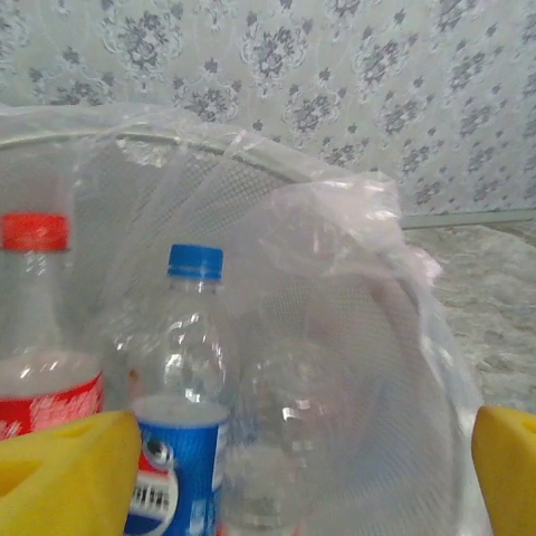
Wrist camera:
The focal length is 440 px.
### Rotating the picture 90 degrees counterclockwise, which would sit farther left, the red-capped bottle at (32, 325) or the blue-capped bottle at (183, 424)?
The red-capped bottle

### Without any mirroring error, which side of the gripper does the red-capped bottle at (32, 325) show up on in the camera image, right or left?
Left

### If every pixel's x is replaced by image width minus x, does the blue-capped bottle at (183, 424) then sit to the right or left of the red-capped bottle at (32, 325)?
Left

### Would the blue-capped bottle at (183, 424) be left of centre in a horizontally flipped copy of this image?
No

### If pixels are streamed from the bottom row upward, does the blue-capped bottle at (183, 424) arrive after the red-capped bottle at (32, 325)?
No

